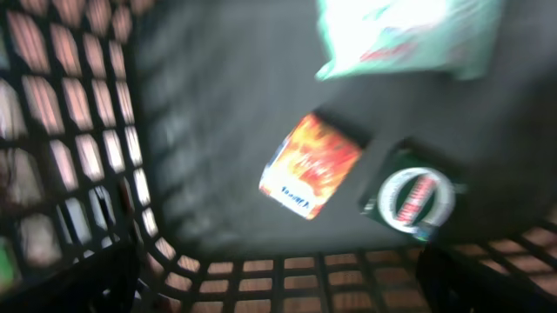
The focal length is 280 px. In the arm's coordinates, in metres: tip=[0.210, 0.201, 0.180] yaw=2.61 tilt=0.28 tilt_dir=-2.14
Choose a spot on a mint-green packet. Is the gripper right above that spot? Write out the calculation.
Mint-green packet: at (387, 36)
Going straight down, the gripper lands at: (277, 169)
Error right in the picture ≈ 0.081 m
Error up in the picture ≈ 0.102 m
Picture right, in the arm's axes = (cos(yaw), sin(yaw)) = (cos(2.61), sin(2.61)) = (-0.862, 0.507)
Picture up, in the arm's axes = (-sin(yaw), cos(yaw)) = (-0.507, -0.862)
Move = error right * picture right + error up * picture up = 0.081 * (-0.862, 0.507) + 0.102 * (-0.507, -0.862) = (-0.122, -0.047) m
Goal = tip + move = (0.210, 0.201) + (-0.122, -0.047) = (0.088, 0.154) m
Length of the move = sqrt((-0.122)^2 + (-0.047)^2) = 0.131 m
Lined up (within 0.02 m)? 0.131 >= 0.02, so no
